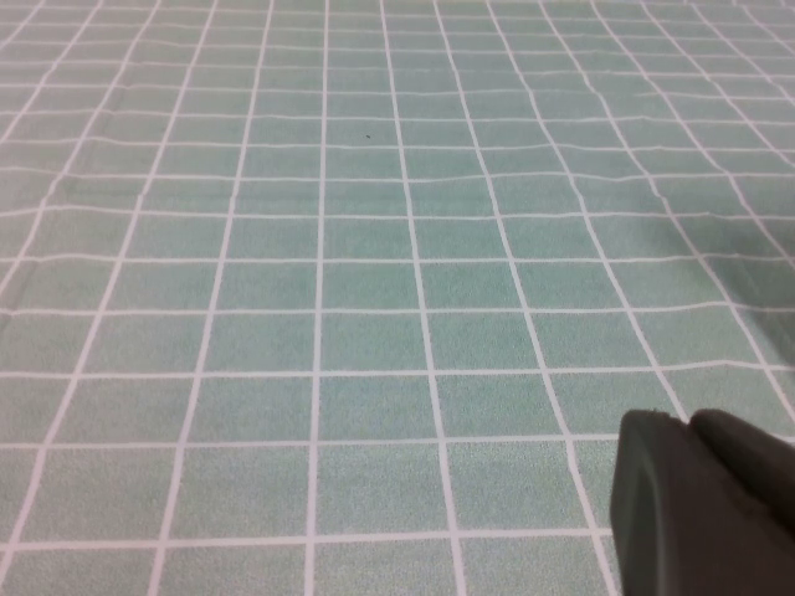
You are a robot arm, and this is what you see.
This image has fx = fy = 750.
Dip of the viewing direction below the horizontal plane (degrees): 39°
